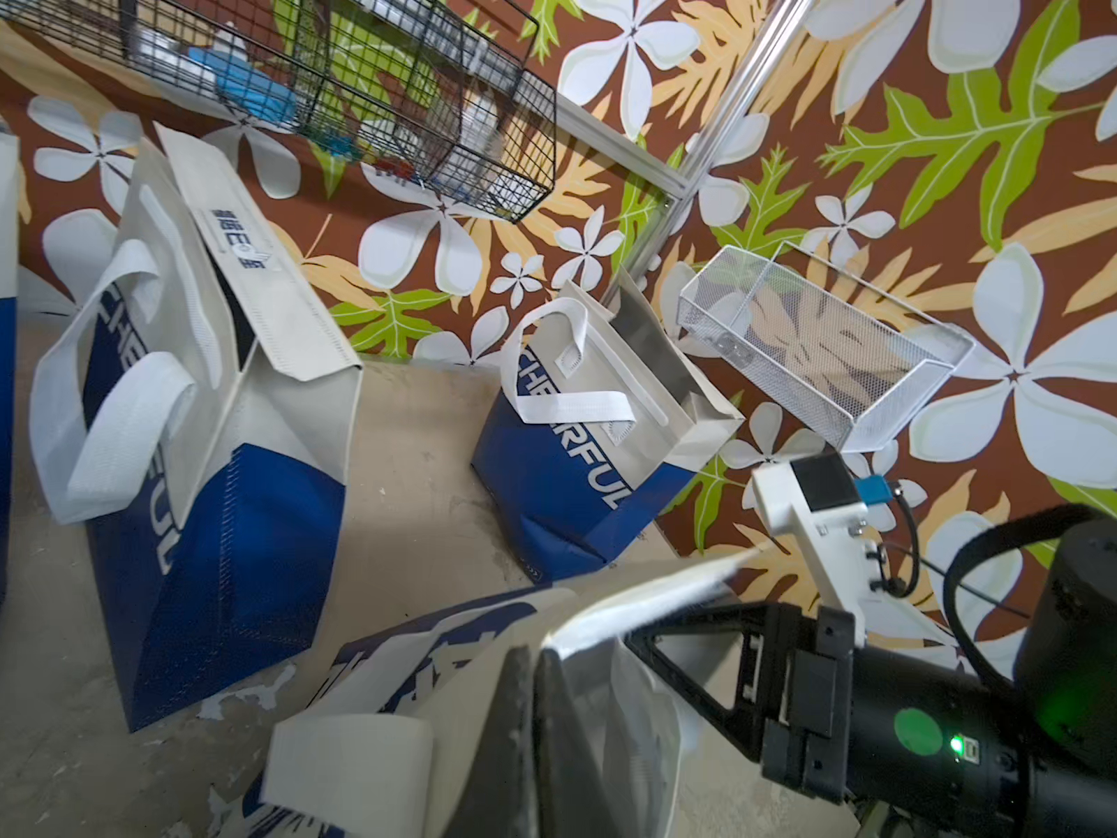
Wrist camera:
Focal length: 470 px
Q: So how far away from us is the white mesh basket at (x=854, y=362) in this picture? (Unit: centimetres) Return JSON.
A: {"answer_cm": 59.1}
